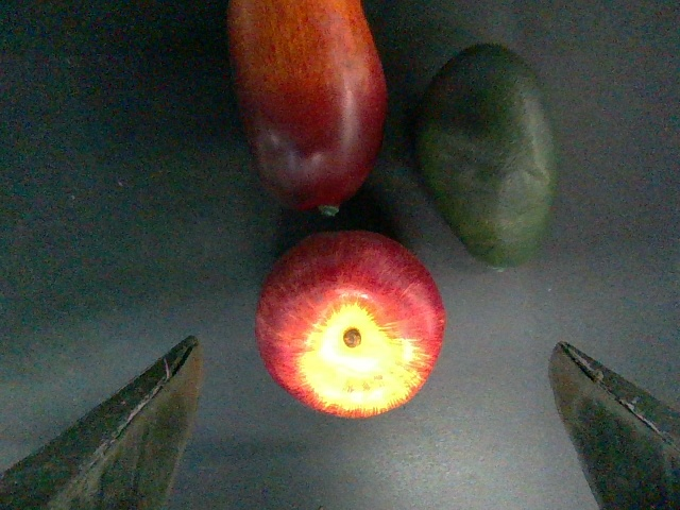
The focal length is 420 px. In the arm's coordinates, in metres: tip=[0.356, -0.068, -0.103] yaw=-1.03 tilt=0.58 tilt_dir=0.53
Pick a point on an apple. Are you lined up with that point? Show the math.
Apple: pixel (351, 335)
Where the gripper would land: (360, 330)
Offset right in the image ~ -0.003 m
Offset up in the image ~ -0.002 m
Image right, in the arm's axes = (cos(yaw), sin(yaw)) = (cos(-1.03), sin(-1.03)) = (0.515, -0.857)
Image up, in the arm's axes = (-sin(yaw), cos(yaw)) = (0.857, 0.515)
Move = offset right * image right + offset up * image up = -0.003 * (0.515, -0.857) + (-0.002) * (0.857, 0.515) = (-0.003, 0.002) m
New position = tip + move = (0.356, -0.068) + (-0.003, 0.002) = (0.353, -0.066) m
Length of the move = sqrt((-0.003)**2 + 0.002**2) = 0.004 m
Lined up (within 0.02 m)? 0.004 < 0.02, so yes
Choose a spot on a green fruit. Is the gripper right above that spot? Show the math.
Green fruit: pixel (489, 149)
Where the gripper would land: (360, 330)
Offset right in the image ~ 0.049 m
Offset up in the image ~ 0.070 m
Image right, in the arm's axes = (cos(yaw), sin(yaw)) = (cos(-1.03), sin(-1.03)) = (0.515, -0.857)
Image up, in the arm's axes = (-sin(yaw), cos(yaw)) = (0.857, 0.515)
Move = offset right * image right + offset up * image up = 0.049 * (0.515, -0.857) + 0.070 * (0.857, 0.515) = (0.085, -0.006) m
New position = tip + move = (0.356, -0.068) + (0.085, -0.006) = (0.441, -0.074) m
Length of the move = sqrt(0.085**2 + (-0.006)**2) = 0.085 m
Lined up (within 0.02 m)? 0.085 >= 0.02, so no
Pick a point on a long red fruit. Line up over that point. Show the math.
Long red fruit: pixel (308, 96)
Where the gripper would land: (360, 330)
Offset right in the image ~ -0.021 m
Offset up in the image ~ 0.086 m
Image right, in the arm's axes = (cos(yaw), sin(yaw)) = (cos(-1.03), sin(-1.03)) = (0.515, -0.857)
Image up, in the arm's axes = (-sin(yaw), cos(yaw)) = (0.857, 0.515)
Move = offset right * image right + offset up * image up = -0.021 * (0.515, -0.857) + 0.086 * (0.857, 0.515) = (0.063, 0.062) m
New position = tip + move = (0.356, -0.068) + (0.063, 0.062) = (0.419, -0.006) m
Length of the move = sqrt(0.063**2 + 0.062**2) = 0.088 m
Already lined up (within 0.02 m)? 0.088 >= 0.02, so no
